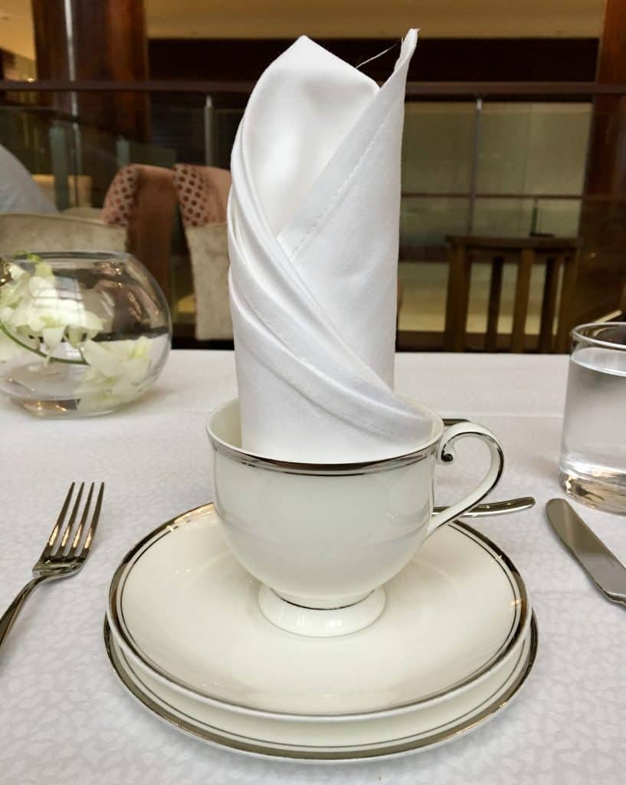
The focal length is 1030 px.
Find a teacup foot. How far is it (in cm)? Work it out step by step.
Location: (320, 615)
Edge pixels: (263, 614), (378, 615)
Span in pixels = √((378 - 263)² + (615 - 614)²) = 115 px
True span ≈ 4.7 cm
Depth = focal length × true span / span in pixels = 1030 × 4.7 / 115 = 42.1 cm
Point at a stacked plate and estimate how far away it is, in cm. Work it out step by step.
Location: (318, 681)
Edge pixels: (104, 636), (534, 655)
Span in pixels = √((534 - 104)² + (655 - 636)²) = 430 px
True span ≈ 16.5 cm
Depth = focal length × true span / span in pixels = 1030 × 16.5 / 430 = 39.5 cm
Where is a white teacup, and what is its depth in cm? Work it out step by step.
Location: (332, 521)
Edge pixels: (231, 543), (496, 481)
Span in pixels = √((496 - 231)² + (543 - 481)²) = 272 px
True span ≈ 10.8 cm
Depth = focal length × true span / span in pixels = 1030 × 10.8 / 272 = 40.9 cm
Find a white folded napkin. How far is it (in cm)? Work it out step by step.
Location: (319, 262)
Edge pixels: (313, 42), (319, 460)
Span in pixels = √((319 - 313)² + (460 - 42)²) = 418 px
True span ≈ 16.4 cm
Depth = focal length × true span / span in pixels = 1030 × 16.4 / 418 = 40.4 cm
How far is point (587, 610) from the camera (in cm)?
45.1
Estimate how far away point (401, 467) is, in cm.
40.6
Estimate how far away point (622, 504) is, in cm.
56.5
